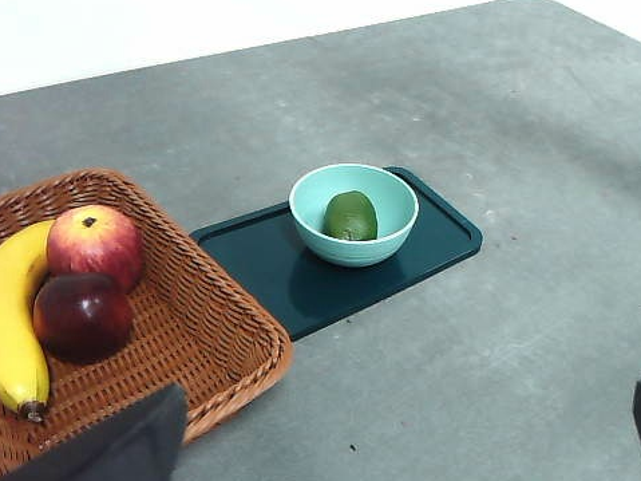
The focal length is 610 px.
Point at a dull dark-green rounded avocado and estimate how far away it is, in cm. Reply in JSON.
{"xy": [351, 213], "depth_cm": 57.0}
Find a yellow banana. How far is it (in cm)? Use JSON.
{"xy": [8, 318], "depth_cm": 42.8}
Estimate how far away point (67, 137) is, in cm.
67.4
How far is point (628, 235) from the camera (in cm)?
67.6
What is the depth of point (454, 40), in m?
1.008
